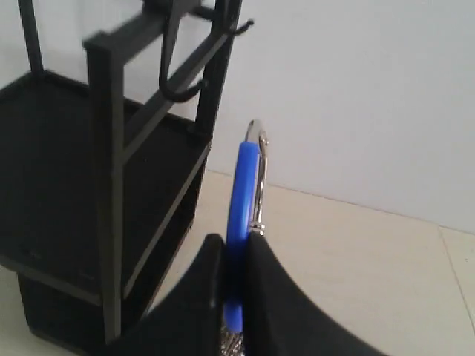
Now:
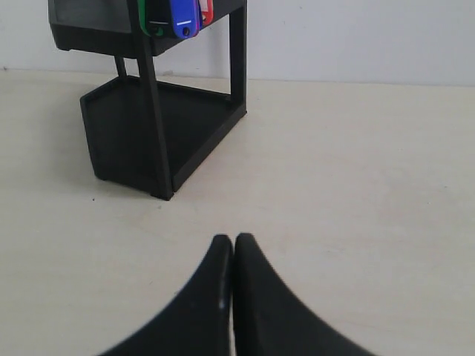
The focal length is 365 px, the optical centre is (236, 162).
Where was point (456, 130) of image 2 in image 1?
[379, 292]
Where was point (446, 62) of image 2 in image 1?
[387, 199]
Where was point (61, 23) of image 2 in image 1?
out of view
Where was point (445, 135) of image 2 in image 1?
[368, 298]
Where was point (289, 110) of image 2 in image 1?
hidden
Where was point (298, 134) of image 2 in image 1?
hidden
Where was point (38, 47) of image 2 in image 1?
out of view
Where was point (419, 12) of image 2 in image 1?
[373, 159]
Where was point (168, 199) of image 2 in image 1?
out of view
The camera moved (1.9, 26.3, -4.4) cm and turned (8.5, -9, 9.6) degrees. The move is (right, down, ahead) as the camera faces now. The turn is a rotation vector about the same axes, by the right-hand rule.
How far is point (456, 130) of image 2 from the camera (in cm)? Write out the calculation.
Same point in image 1: (379, 292)
Lens distortion: small
With the camera's turn undone = (379, 292) rotated by (-8.5, 9, -9.6) degrees = (491, 336)
Parallax in y = 336 - 130 = 206 px
Pixels from centre = 336 - 162 = 174 px
Depth = (focal length · move down - pixels from centre · move ahead) / parallax = (365 · 26.3 - 174 · (-4.4)) / 206 = (9599.5 - (-765.6)) / 206 = 10365.1 / 206 = 50.3 cm
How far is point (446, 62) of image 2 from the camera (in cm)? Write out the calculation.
Same point in image 1: (387, 199)
Lens distortion: small
With the camera's turn undone = (387, 199) rotated by (-8.5, 9, -9.6) degrees = (473, 226)
Parallax in y = 226 - 62 = 164 px
Pixels from centre = 226 - 162 = 64 px
Depth = (focal length · move down - pixels from centre · move ahead) / parallax = (365 · 26.3 - 64 · (-4.4)) / 164 = (9599.5 - (-281.6)) / 164 = 9881.1 / 164 = 60.3 cm
